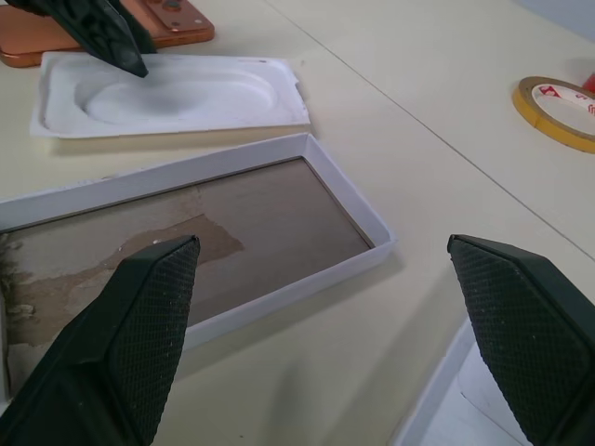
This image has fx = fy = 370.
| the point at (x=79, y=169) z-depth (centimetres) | 21.5 |
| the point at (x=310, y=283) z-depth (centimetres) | 17.9 |
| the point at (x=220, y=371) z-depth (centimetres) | 15.5 |
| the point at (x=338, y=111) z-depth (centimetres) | 30.0 |
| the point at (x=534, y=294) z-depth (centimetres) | 6.7 |
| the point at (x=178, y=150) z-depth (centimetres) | 23.8 |
